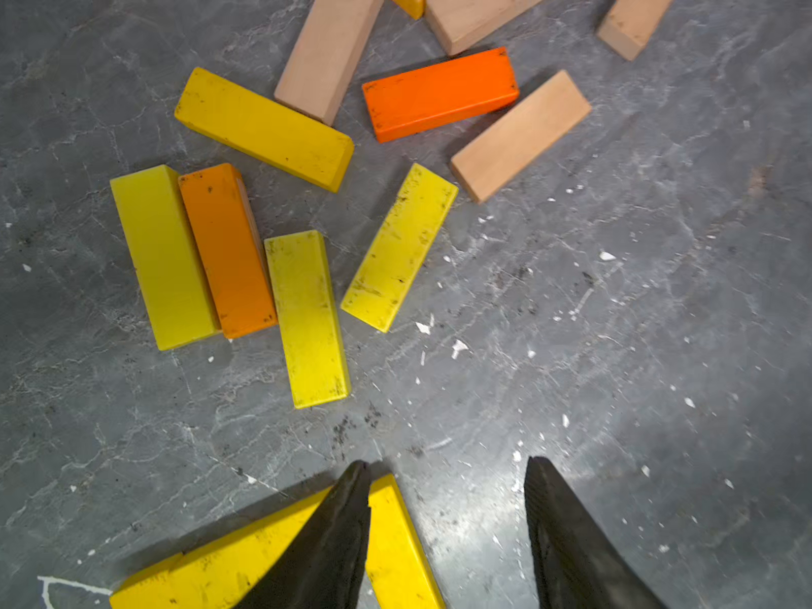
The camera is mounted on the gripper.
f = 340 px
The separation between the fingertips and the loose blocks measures 13 cm.
